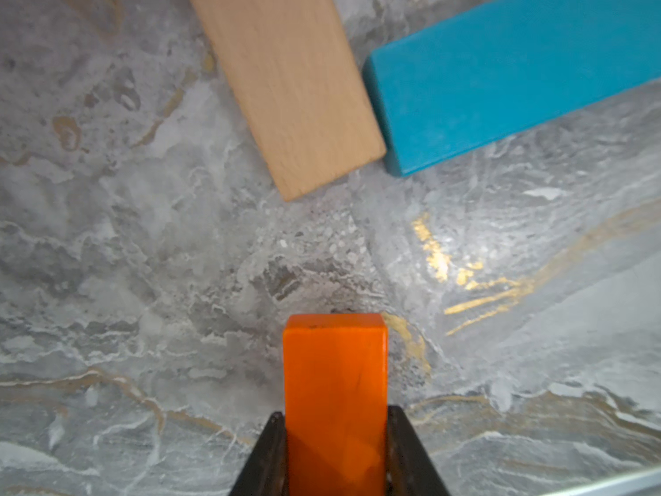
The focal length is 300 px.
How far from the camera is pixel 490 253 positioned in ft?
0.351

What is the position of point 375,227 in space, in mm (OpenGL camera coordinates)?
(16, 7, -106)

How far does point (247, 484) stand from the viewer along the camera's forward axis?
64mm

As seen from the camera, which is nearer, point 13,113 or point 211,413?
point 13,113

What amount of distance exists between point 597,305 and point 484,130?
82 mm

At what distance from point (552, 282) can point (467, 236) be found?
0.037 meters

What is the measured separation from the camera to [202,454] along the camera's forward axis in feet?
0.436

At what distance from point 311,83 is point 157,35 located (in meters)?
0.062

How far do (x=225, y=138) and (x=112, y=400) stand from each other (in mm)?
109

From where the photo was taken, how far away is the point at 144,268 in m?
0.115

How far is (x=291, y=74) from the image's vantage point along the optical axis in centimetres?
8.2

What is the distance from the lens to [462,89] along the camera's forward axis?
8.0cm

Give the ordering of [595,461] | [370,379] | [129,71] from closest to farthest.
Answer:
[370,379] < [129,71] < [595,461]

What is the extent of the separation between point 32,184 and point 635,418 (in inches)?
9.63

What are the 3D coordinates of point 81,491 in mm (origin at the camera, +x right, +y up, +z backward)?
(-106, -97, -126)

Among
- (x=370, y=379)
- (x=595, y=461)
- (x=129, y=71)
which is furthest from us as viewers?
(x=595, y=461)

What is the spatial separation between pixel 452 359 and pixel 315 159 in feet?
0.293

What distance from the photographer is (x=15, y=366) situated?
0.371 feet

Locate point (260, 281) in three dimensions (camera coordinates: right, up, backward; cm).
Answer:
(-2.8, -1.3, -11.8)

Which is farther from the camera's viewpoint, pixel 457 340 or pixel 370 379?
pixel 457 340

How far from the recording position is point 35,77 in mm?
99

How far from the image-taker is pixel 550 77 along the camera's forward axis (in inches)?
3.10

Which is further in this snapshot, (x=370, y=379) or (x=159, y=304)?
(x=159, y=304)
